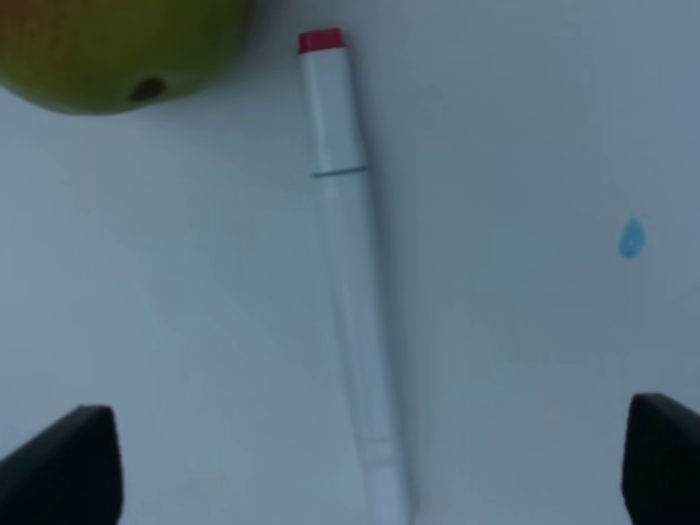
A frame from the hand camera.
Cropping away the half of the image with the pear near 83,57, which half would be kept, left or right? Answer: right
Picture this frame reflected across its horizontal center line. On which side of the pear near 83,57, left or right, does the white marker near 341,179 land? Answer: right
